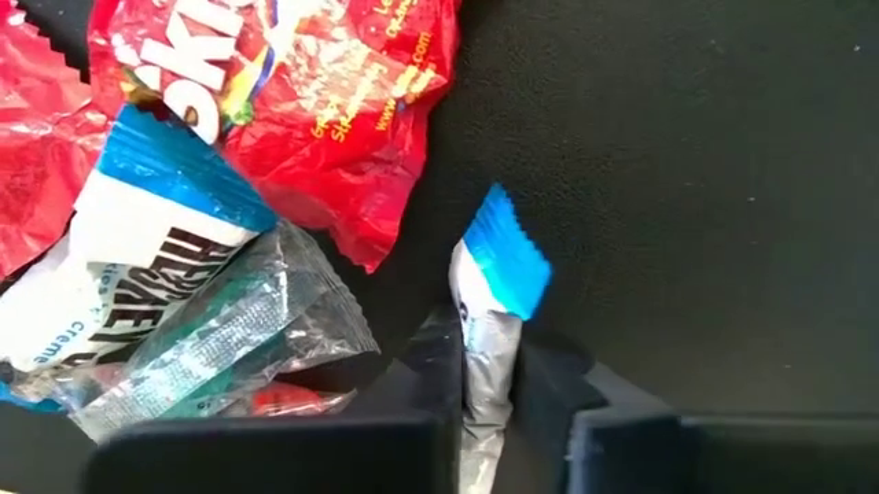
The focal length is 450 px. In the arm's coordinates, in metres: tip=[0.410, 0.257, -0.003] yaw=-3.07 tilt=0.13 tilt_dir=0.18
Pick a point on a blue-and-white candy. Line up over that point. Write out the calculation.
Blue-and-white candy: pixel (489, 323)
Going straight down, the gripper lands at: (491, 322)
Error right in the image ~ 0.000 m
Error up in the image ~ 0.014 m
Image right, in the arm's axes = (cos(yaw), sin(yaw)) = (cos(-3.07), sin(-3.07)) = (-0.997, -0.072)
Image up, in the arm's axes = (-sin(yaw), cos(yaw)) = (0.072, -0.997)
Move = error right * image right + error up * image up = 0.000 * (-0.997, -0.072) + 0.014 * (0.072, -0.997) = (0.001, -0.014) m
Target = tip + move = (0.410, 0.257) + (0.001, -0.014) = (0.411, 0.243) m
Length of the move = sqrt(0.001**2 + (-0.014)**2) = 0.014 m
Lined up before moving (within 0.02 m)? 0.014 < 0.02, so yes
